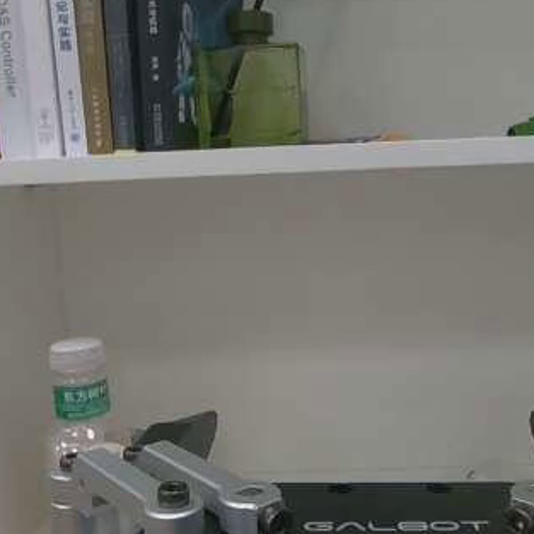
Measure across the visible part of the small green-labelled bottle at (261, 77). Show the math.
True size ~ 8.7 cm
Edge pixels: (199, 80), (301, 76)
Size in the image = sqrt((301 - 199)**2 + (80 - 76)**2) = 102 px
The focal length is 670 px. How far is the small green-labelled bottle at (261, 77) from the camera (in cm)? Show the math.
Depth = focal length * true size / size in the image = 670 * 8.7 / 102 = 57.1 cm
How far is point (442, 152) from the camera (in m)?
0.454
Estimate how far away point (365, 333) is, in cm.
72.2
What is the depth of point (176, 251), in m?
0.715
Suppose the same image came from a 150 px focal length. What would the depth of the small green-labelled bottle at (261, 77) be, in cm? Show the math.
Depth = focal length * true size / size in the image = 150 * 8.7 / 102 = 12.8 cm
